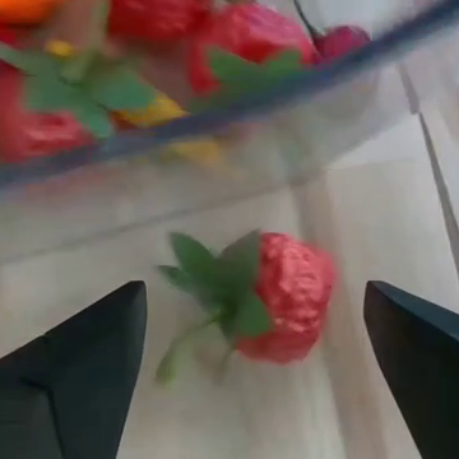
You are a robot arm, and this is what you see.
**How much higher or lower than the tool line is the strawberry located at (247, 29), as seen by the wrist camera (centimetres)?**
Up 6.5 cm

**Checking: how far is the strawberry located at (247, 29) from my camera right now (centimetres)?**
9.8 cm

